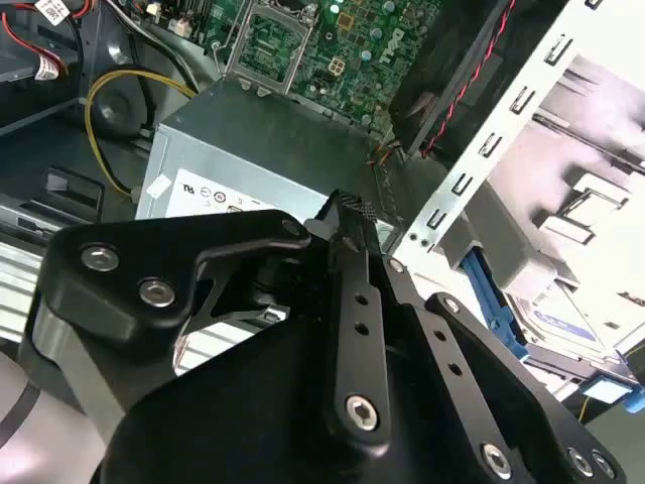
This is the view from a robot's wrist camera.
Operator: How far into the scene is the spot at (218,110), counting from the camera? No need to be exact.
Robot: The depth is 24 cm.
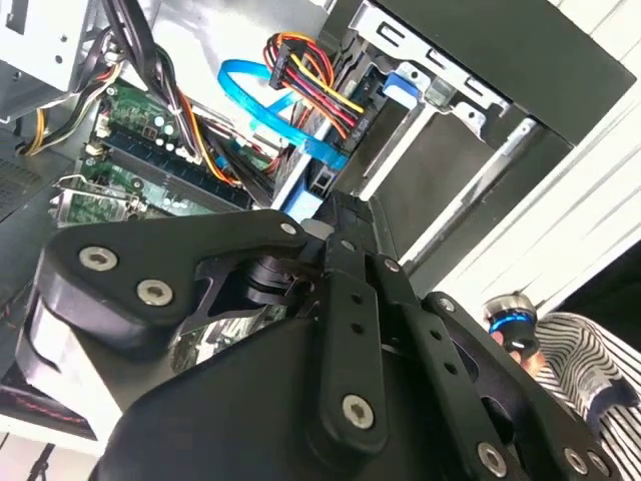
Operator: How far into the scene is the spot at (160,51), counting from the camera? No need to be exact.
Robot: The depth is 26 cm.
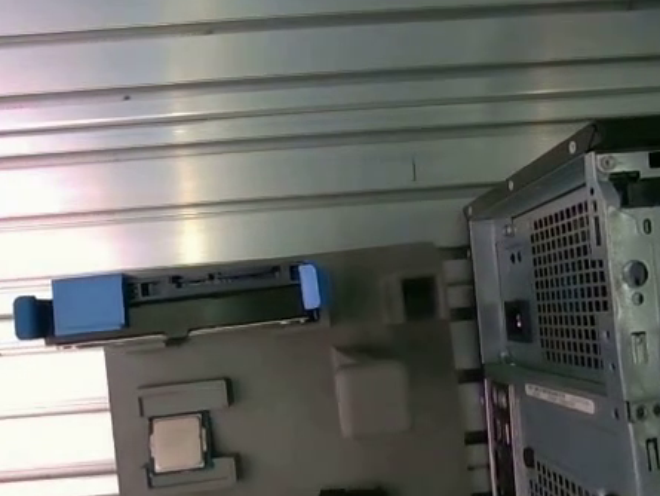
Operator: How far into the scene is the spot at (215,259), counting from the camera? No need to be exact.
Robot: The depth is 38 cm.
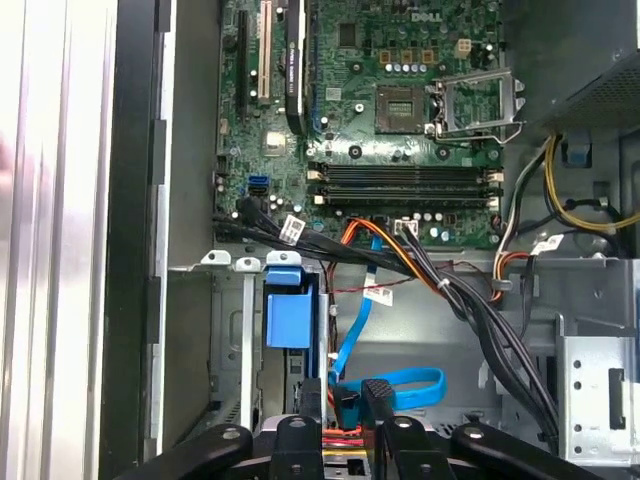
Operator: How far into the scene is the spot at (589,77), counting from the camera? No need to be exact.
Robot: The depth is 23 cm.
